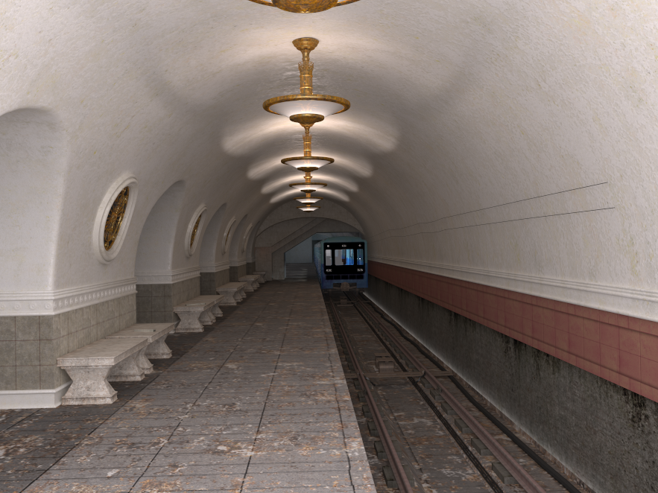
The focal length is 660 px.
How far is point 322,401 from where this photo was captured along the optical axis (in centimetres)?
701

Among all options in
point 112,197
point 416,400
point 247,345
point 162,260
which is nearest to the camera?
point 112,197

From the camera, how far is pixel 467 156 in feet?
31.1

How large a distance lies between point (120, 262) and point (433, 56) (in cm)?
525

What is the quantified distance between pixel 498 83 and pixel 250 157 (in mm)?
8726

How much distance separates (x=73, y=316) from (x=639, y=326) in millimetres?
5938

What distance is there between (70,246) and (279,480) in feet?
13.4

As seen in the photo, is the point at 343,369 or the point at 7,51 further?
the point at 343,369

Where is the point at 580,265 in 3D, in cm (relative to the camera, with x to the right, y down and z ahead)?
(265, 20, 694)

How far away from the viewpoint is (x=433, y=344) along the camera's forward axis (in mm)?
16065

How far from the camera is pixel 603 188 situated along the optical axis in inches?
238

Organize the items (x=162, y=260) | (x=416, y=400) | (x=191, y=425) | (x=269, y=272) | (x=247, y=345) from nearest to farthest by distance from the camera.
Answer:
(x=191, y=425)
(x=247, y=345)
(x=416, y=400)
(x=162, y=260)
(x=269, y=272)

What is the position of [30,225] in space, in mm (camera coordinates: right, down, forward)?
(-3114, -222, 6935)

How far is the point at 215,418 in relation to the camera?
6.43 metres

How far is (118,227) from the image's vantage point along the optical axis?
9082 millimetres

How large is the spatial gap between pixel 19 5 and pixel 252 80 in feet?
15.6

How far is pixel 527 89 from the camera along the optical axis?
6.31 meters

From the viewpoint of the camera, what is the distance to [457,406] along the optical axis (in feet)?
33.5

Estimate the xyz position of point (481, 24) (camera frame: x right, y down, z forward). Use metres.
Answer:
(1.35, -1.97, 5.83)

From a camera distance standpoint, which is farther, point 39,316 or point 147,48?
point 39,316

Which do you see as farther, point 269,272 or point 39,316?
point 269,272

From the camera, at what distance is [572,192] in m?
6.72

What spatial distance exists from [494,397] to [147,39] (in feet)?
25.5
